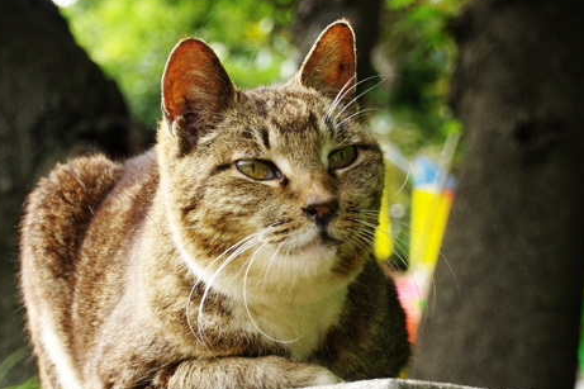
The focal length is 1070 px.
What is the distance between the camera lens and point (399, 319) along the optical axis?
212cm

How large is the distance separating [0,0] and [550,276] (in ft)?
6.32

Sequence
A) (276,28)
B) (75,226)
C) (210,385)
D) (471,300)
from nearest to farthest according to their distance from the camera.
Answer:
(210,385) → (75,226) → (471,300) → (276,28)

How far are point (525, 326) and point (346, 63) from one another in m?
1.44

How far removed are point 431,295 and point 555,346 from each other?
39cm

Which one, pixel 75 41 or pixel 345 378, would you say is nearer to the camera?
pixel 345 378

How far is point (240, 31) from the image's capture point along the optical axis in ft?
32.5

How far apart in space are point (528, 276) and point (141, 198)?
4.73 ft

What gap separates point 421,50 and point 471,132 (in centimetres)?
473

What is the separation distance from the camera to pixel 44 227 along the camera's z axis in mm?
2378

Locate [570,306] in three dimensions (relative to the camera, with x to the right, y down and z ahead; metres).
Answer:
(0.85, 0.34, 3.25)

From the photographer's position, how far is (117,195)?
2377mm

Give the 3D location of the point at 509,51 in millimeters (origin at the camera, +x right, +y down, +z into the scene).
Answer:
(699, -459, 3402)

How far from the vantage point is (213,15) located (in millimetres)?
10058

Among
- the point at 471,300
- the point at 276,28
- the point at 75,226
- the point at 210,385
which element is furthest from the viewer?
the point at 276,28

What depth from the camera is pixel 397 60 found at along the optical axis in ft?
29.4

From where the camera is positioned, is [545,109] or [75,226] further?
[545,109]

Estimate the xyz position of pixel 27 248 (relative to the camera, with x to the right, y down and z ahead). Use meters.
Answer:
(-0.60, 0.12, 2.44)

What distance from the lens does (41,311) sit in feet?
7.72

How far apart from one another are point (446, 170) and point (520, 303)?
8.14 ft

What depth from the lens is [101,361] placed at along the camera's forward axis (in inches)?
72.3

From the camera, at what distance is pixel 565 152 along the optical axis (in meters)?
3.29
